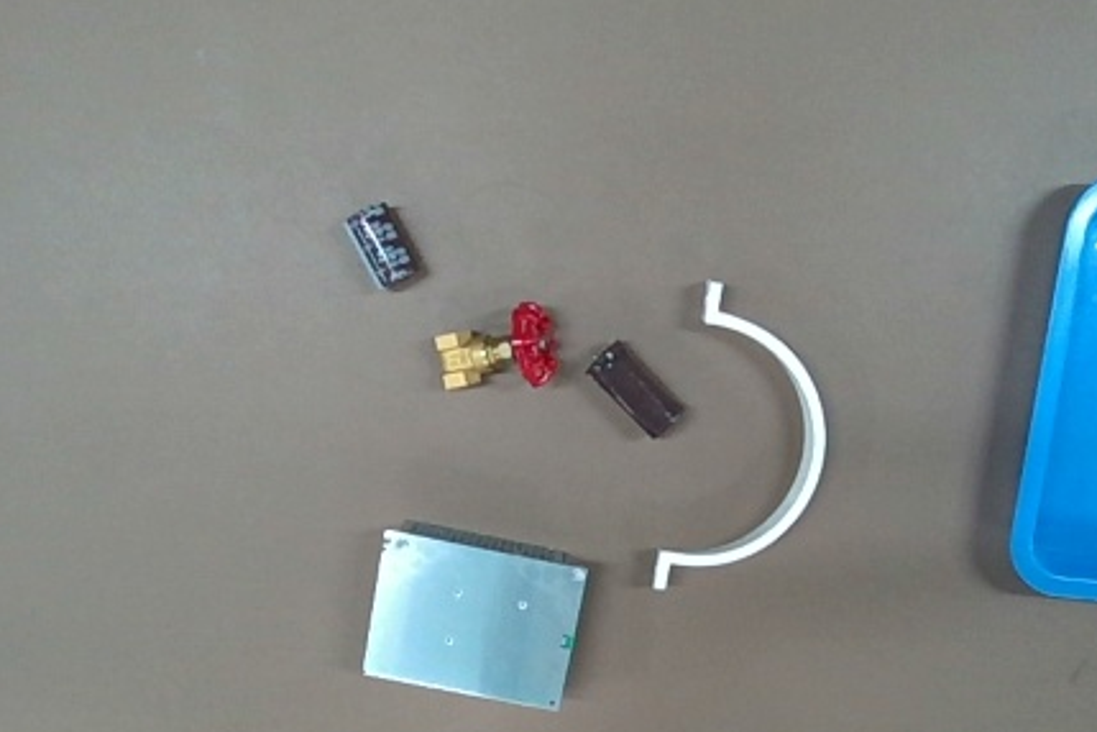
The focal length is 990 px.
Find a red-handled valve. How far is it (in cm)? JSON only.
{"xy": [530, 323], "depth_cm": 59.8}
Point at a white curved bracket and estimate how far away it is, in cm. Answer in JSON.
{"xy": [814, 433], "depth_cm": 62.4}
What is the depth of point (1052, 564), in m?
0.65
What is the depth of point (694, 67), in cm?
60.7
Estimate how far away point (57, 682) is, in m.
0.69
